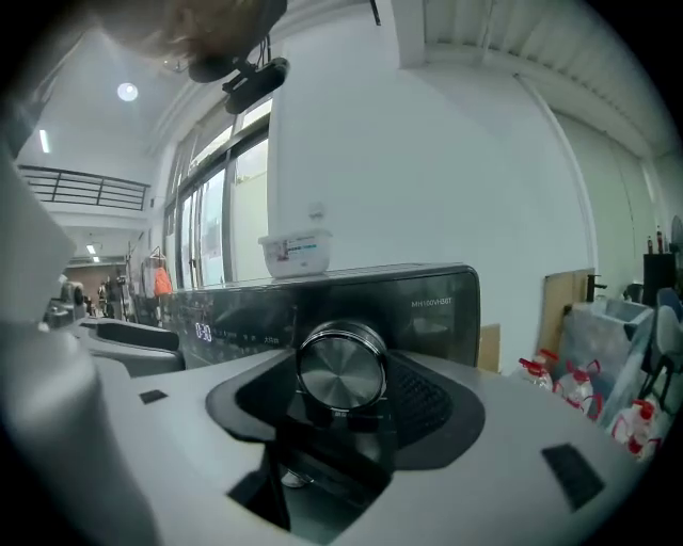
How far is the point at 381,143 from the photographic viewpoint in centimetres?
79.5

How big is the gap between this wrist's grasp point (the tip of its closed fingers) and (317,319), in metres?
0.02

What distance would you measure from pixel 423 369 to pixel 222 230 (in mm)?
2213

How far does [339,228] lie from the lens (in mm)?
915

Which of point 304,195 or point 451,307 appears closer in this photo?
point 451,307

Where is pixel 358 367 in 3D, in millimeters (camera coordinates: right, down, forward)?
(12, 67, 105)

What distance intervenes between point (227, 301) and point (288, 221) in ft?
3.23

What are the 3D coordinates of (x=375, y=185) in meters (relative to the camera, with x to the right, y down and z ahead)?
(0.191, -0.497, 0.832)

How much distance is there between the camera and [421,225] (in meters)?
0.78

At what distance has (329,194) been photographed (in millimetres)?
922

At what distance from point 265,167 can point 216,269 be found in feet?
4.65

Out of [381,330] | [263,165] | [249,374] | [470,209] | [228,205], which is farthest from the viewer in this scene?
[228,205]

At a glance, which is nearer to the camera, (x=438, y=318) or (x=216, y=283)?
(x=438, y=318)

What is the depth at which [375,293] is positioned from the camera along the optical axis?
0.11 m

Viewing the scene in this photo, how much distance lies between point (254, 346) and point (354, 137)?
1.18m

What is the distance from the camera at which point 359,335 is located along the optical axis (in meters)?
0.10

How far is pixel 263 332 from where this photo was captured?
5.08 inches

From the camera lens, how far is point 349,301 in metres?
0.11

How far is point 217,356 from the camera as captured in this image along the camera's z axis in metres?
0.15

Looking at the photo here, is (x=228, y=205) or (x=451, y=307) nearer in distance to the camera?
(x=451, y=307)

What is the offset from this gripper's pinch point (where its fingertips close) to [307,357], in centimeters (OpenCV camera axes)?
(-1.7, 0.9, 0.3)

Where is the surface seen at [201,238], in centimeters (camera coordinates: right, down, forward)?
(-208.5, -51.8, 192.8)

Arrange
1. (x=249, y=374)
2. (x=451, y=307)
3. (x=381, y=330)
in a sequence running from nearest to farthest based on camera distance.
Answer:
(x=249, y=374) < (x=451, y=307) < (x=381, y=330)

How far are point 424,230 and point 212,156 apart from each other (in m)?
2.96

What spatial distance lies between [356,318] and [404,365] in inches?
1.73

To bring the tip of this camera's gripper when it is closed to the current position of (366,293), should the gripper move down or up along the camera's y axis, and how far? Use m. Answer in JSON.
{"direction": "up", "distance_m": 0.039}

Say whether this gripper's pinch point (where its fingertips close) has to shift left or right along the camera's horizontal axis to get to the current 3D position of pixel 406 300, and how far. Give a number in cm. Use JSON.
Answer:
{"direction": "right", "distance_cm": 5.0}
